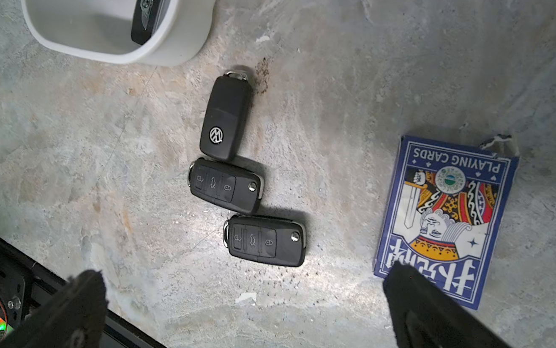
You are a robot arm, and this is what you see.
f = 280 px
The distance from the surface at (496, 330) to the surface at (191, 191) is 23 cm.
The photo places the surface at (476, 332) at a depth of 7 cm.
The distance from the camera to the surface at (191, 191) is 24 cm.
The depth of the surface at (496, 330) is 20 cm.
